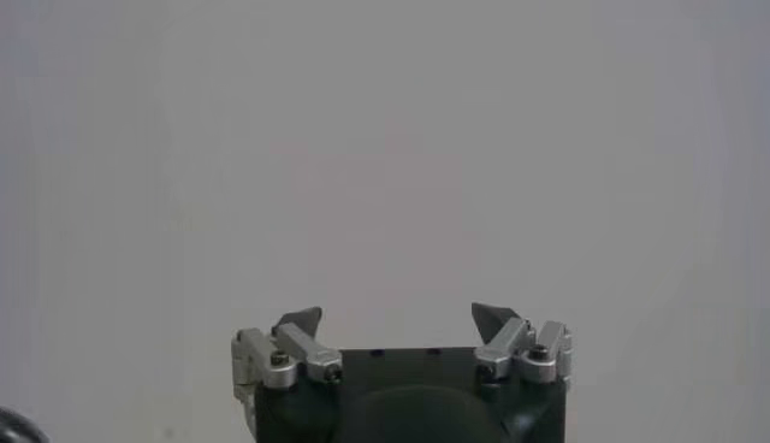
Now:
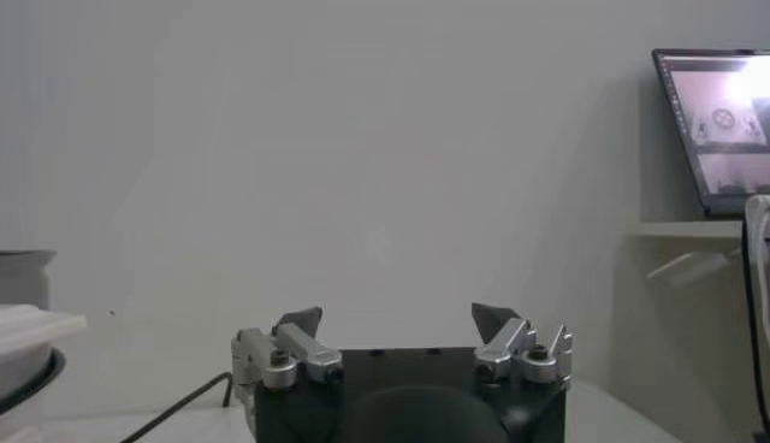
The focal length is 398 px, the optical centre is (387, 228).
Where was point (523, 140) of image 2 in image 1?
[738, 339]
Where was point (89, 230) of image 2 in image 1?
[170, 336]
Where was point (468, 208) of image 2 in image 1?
[632, 421]
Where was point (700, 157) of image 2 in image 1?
out of view
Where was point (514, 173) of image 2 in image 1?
[715, 386]
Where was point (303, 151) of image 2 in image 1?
[417, 295]
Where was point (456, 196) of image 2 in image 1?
[616, 399]
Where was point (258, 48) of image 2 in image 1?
[388, 164]
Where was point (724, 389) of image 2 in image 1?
out of view
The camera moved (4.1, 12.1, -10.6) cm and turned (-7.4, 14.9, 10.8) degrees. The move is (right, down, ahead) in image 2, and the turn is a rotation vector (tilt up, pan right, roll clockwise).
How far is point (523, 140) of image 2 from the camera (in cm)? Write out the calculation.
Same point in image 1: (738, 339)
Lens distortion: small
Corrected for the turn = (738, 339) rotated by (7.4, -14.9, -10.8) degrees = (589, 225)
Parallax in y = 225 − 140 = 85 px
Pixels from centre = 225 − 228 = -3 px
Depth = (focal length × move down − pixels from centre × move ahead) ÷ parallax = (398 × 12.1 − (-3) × (-10.6)) ÷ 85 = (4815.8 − 31.8) ÷ 85 = 4784 ÷ 85 = 56.3 cm
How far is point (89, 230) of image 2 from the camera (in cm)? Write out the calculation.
Same point in image 1: (170, 336)
Lens distortion: small
Corrected for the turn = (170, 336) rotated by (7.4, -14.9, -10.8) degrees = (48, 353)
Parallax in y = 353 − 230 = 123 px
Pixels from centre = 353 − 228 = 125 px
Depth = (focal length × move down − pixels from centre × move ahead) ÷ parallax = (398 × 12.1 − 125 × (-10.6)) ÷ 123 = (4815.8 − (-1325)) ÷ 123 = 6140.8 ÷ 123 = 49.9 cm
